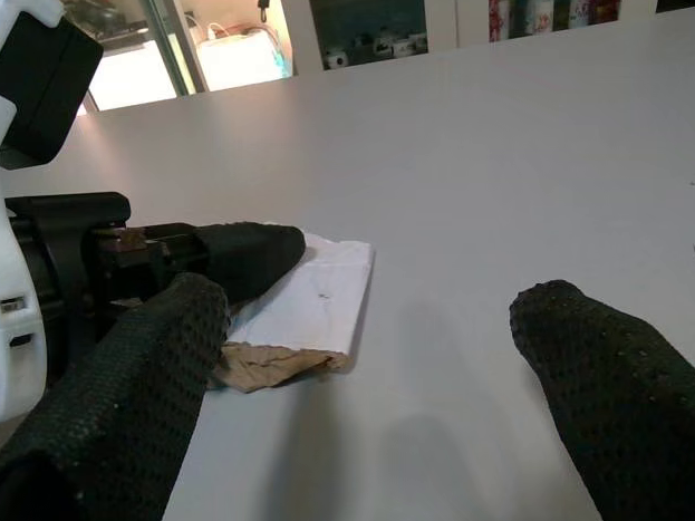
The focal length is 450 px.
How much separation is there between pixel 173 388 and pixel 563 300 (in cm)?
7.3

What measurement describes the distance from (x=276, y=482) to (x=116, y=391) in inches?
3.22

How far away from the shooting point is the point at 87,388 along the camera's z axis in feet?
0.197

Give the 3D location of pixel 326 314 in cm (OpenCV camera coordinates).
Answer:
(-0.8, 2.1, 17.9)

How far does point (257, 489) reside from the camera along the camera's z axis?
0.126 metres

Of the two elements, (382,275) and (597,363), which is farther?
(382,275)

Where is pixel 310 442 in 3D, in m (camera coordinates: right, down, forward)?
(-0.011, 0.055, 0.136)

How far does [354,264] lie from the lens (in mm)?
203

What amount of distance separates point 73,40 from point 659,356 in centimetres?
14.0

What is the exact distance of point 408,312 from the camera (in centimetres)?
17.4

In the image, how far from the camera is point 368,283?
195 mm

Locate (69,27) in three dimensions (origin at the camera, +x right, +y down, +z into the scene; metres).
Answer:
(-0.071, -0.060, 0.114)

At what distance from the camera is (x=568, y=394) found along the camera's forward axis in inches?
3.18

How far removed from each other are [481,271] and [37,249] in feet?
0.504

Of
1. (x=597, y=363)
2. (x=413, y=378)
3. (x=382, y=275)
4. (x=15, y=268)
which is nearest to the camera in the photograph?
(x=597, y=363)

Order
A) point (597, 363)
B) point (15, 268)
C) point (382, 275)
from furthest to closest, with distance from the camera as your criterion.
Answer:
1. point (382, 275)
2. point (15, 268)
3. point (597, 363)

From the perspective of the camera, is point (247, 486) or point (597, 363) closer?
point (597, 363)

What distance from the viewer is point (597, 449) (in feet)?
0.239

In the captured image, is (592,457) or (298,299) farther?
(298,299)

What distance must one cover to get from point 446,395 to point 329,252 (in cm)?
9.7

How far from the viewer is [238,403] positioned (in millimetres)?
155

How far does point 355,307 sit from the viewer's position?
0.180m
